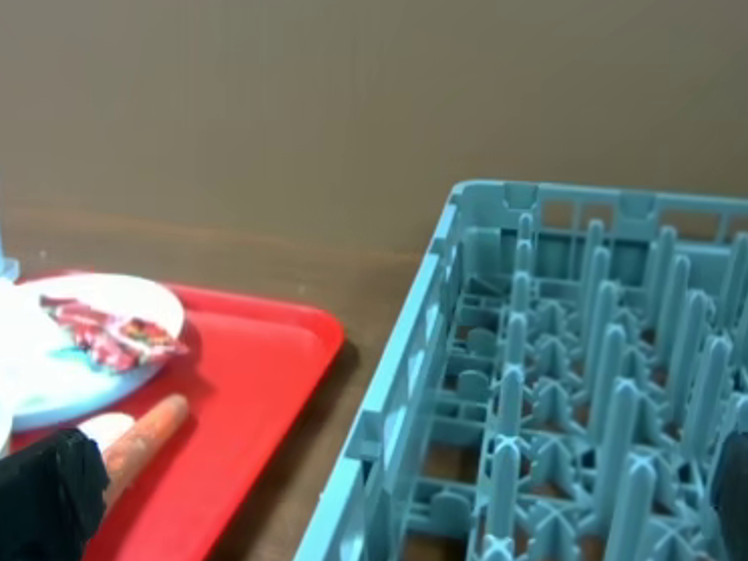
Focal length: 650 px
The gripper's remaining advance to be level with the red tray at (262, 344) is 33.7cm.
The TCP must translate sideways to align with the red tray at (262, 344), by 11.0cm left.
